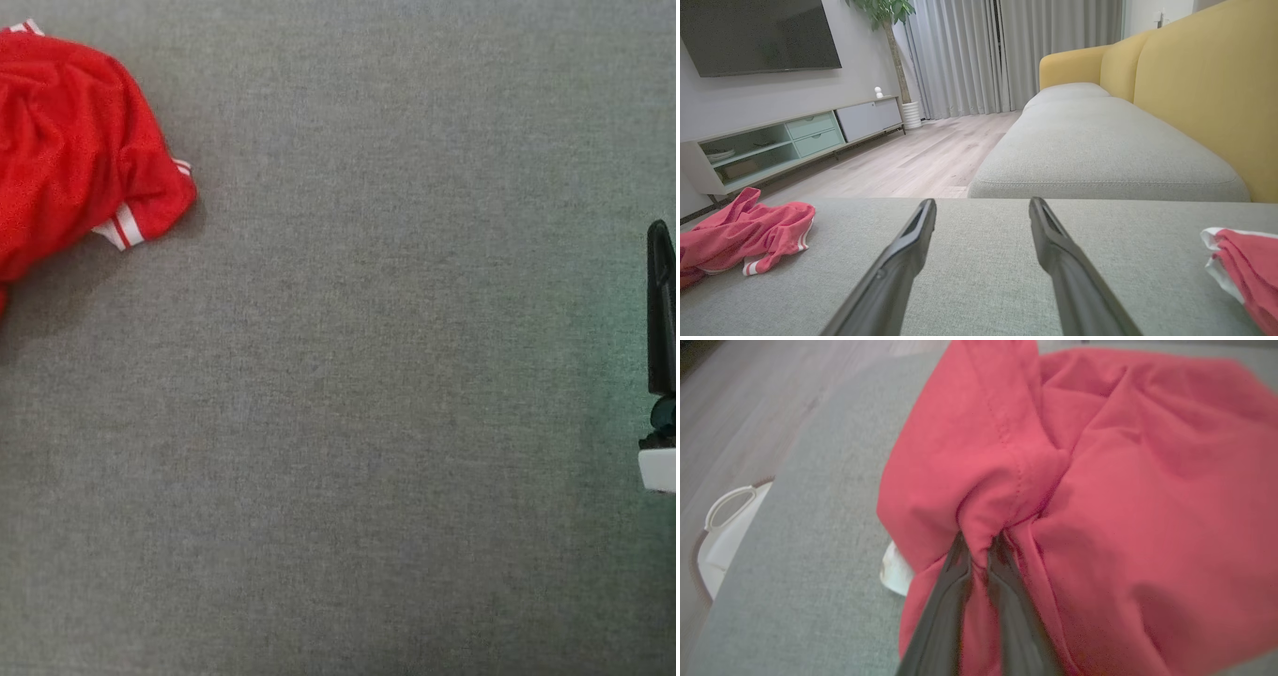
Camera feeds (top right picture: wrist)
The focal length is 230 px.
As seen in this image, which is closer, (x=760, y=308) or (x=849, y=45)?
(x=760, y=308)

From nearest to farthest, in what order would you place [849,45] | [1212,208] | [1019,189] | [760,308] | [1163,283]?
[1163,283], [760,308], [1212,208], [1019,189], [849,45]

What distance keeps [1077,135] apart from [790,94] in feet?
8.226

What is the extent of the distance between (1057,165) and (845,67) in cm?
293.3

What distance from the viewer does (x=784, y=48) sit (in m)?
1.874

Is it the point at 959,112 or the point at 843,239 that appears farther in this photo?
the point at 959,112

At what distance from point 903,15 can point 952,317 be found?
3.395 meters

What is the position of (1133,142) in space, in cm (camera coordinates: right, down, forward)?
(36.6, -10.4, 53.8)

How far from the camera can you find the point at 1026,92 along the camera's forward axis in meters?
3.304

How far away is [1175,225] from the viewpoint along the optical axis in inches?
9.97

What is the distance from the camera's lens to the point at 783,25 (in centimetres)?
186.0

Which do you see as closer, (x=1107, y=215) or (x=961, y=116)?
(x=1107, y=215)

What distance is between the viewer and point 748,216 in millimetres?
312

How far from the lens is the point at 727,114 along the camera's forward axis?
63.48 inches

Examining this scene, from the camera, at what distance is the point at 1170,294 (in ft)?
0.571

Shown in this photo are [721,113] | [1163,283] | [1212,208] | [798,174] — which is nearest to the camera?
[1163,283]

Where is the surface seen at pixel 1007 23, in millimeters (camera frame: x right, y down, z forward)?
(362, -2153, 3009)

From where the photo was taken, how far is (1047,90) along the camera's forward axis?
2.052 m

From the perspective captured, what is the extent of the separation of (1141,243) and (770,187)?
8.053ft

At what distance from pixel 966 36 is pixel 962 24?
15.7 cm

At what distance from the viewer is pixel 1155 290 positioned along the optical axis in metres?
0.179

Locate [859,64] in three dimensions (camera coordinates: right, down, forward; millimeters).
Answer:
(-1422, -1464, 2713)

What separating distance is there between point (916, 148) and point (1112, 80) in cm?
175.6
